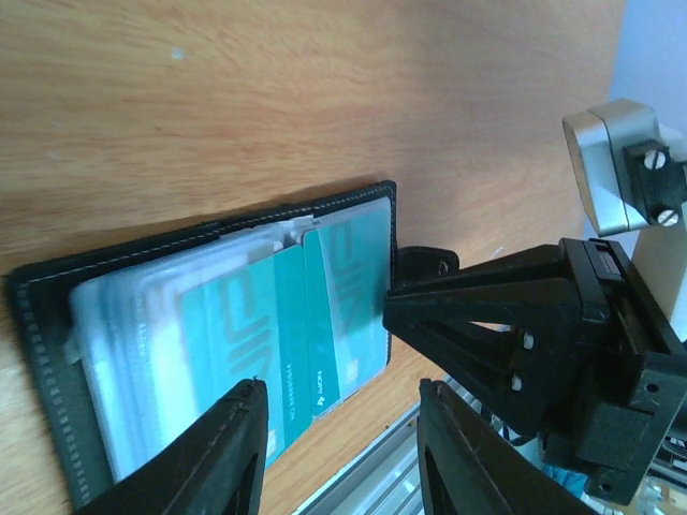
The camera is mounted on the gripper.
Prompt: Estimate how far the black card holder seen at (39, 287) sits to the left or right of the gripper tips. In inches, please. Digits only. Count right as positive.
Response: -3

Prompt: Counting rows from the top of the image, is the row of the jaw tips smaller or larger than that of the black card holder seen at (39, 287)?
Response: larger

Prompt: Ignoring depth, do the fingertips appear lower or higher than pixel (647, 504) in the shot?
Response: higher

